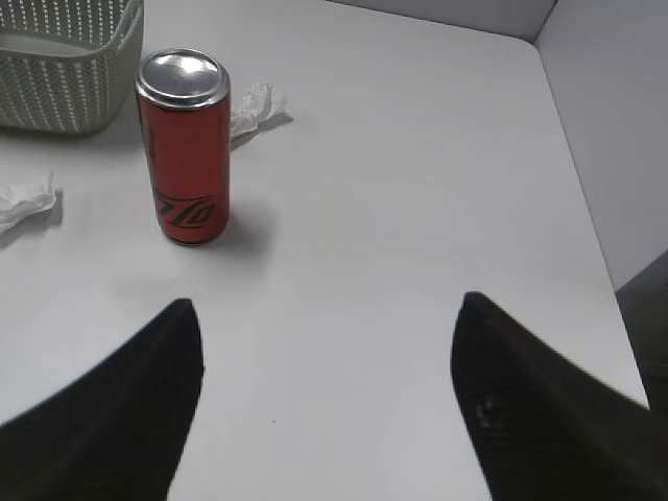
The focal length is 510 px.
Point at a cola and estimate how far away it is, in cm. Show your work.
Pixel: (186, 146)
Edge pixels: (145, 150), (229, 144)
Span in pixels = √((229 − 145)² + (150 − 144)²) = 84 px
Physical span ≈ 5.2 cm
Distance = focal length × physical span / span in pixels = 510 × 5.2 / 84 = 31.6 cm
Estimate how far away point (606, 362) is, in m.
0.39
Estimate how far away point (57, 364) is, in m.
0.33
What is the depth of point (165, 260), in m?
0.38
